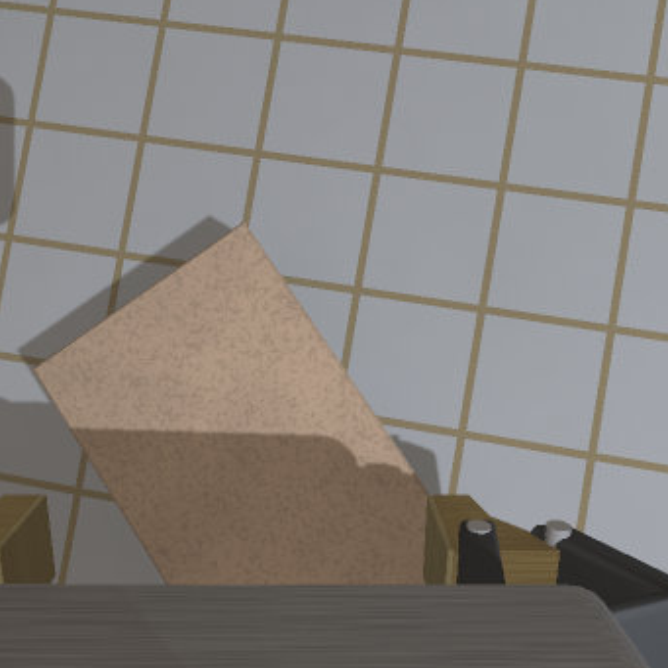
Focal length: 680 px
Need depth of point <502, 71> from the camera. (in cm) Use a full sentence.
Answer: Looking through the camera, point <502, 71> is about 19.7 cm away.
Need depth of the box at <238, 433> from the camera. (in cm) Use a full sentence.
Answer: Looking through the camera, the box at <238, 433> is about 16.4 cm away.
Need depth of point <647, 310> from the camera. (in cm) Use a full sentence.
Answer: Looking through the camera, point <647, 310> is about 18.6 cm away.
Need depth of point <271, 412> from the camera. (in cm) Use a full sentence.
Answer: Looking through the camera, point <271, 412> is about 16.4 cm away.
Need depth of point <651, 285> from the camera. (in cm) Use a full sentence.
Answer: Looking through the camera, point <651, 285> is about 18.7 cm away.
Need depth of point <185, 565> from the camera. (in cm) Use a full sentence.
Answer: Looking through the camera, point <185, 565> is about 16.1 cm away.
